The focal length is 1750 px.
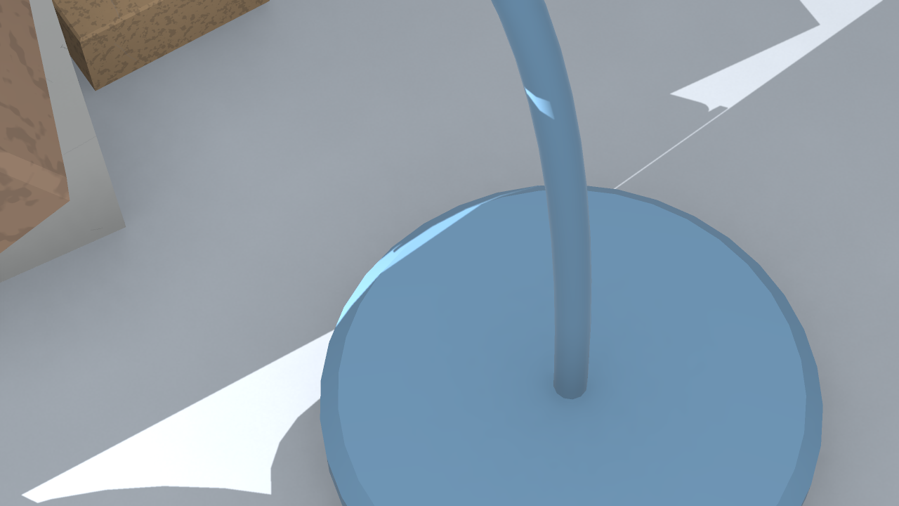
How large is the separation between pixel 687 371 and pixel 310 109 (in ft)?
0.467

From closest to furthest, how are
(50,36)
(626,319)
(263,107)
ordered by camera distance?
1. (50,36)
2. (626,319)
3. (263,107)

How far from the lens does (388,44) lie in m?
0.529

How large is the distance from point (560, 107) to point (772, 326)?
0.469 ft

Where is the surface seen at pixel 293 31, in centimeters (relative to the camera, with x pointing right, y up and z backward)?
(-4.7, 6.7, -53.2)

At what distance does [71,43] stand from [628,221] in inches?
6.82

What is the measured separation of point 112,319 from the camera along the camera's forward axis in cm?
48.0

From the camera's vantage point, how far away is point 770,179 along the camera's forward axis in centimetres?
50.0

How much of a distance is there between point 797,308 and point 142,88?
20.2cm

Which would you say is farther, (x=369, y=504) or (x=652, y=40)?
(x=652, y=40)

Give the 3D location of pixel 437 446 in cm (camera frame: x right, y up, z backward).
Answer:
(-0.3, -4.8, -43.9)

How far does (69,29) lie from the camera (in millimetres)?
505

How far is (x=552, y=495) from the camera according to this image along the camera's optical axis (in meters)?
0.431

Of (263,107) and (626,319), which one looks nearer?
(626,319)

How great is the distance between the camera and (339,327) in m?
0.461

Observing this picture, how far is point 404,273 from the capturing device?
0.465 m

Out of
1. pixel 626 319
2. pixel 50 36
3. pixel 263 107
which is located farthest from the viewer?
pixel 263 107

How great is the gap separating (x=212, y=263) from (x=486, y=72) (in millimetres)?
102

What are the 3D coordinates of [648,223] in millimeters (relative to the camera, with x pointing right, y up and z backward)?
(54, 8, -472)

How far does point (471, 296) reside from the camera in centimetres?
46.1

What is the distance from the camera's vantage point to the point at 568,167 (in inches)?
13.92

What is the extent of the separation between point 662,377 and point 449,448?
0.058m

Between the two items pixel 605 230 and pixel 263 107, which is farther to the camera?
pixel 263 107
